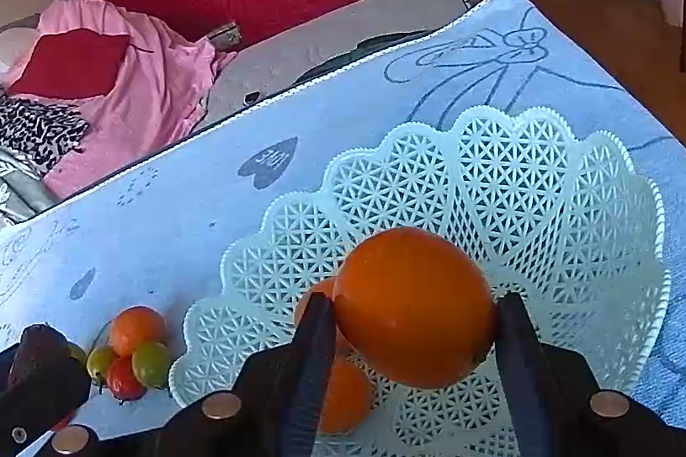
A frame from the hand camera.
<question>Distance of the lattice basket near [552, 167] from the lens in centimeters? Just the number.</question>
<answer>23.8</answer>
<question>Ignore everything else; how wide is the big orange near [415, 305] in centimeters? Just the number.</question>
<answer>4.1</answer>
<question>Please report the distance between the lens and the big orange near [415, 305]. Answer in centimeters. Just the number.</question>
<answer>11.6</answer>
